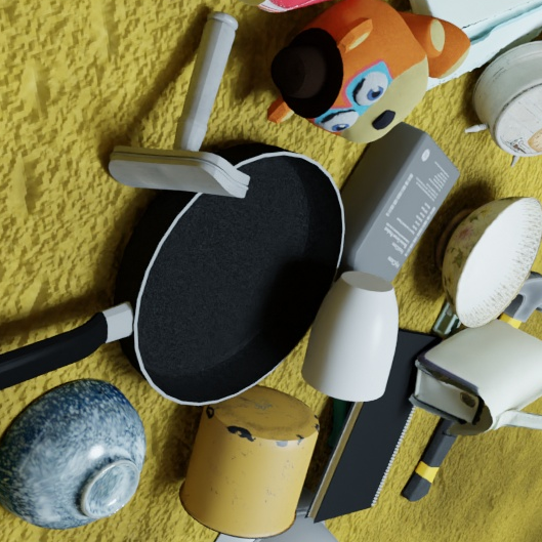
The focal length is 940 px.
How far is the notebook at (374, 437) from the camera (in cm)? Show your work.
Edge pixels: (415, 331), (332, 518)
Physical span ~ 21.3 cm
Span in the image = sqrt((415 - 332)**2 + (518 - 331)**2) = 205 px
Depth = focal length * physical span / span in the image = 940 * 21.3 / 205 = 97.7 cm
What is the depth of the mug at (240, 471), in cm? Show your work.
Edge pixels: (271, 387), (229, 535)
Physical span ~ 13.0 cm
Span in the image = sqrt((271 - 229)**2 + (535 - 387)**2) = 154 px
Depth = focal length * physical span / span in the image = 940 * 13.0 / 154 = 79.4 cm
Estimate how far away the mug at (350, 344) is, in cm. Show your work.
Edge pixels: (368, 273), (340, 400)
Physical span ~ 10.8 cm
Span in the image = sqrt((368 - 340)**2 + (400 - 273)**2) = 130 px
Depth = focal length * physical span / span in the image = 940 * 10.8 / 130 = 78.1 cm
